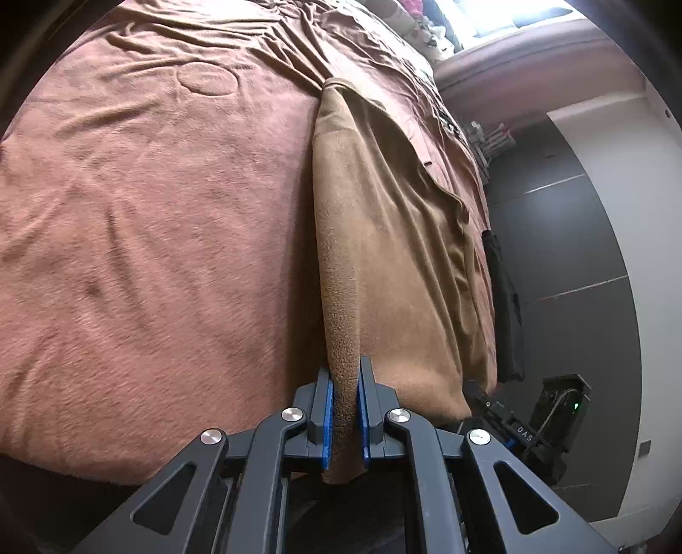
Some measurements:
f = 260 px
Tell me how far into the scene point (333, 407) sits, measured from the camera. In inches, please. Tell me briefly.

Point (333, 407) has a depth from the camera of 3.9 in.

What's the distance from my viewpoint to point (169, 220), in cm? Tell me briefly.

Looking through the camera, point (169, 220) is about 10.0 cm away.

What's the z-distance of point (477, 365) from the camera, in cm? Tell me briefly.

Point (477, 365) is at a depth of 29.7 cm.

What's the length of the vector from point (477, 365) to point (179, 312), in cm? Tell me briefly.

The vector from point (477, 365) to point (179, 312) has a length of 32.5 cm.

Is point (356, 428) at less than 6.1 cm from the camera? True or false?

false

